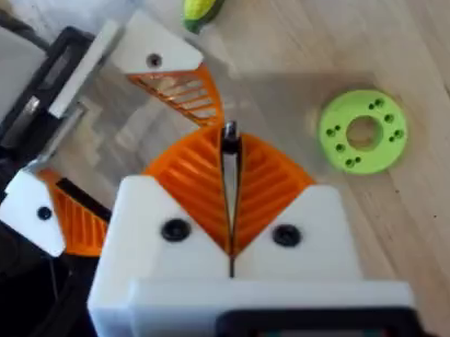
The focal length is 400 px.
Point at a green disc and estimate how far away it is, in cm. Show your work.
Location: (367, 159)
Edges: (318, 138), (405, 126)
Size in the image = √((405 - 318)² + (138 - 126)²) = 88 px
Real size ≈ 8.7 cm
Distance = focal length × real size / size in the image = 400 × 8.7 / 88 = 39.5 cm
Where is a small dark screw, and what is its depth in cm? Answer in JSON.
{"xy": [287, 233], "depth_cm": 13.9}
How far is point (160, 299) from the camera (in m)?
0.10
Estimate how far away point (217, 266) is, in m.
0.12
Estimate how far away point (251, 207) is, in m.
0.16
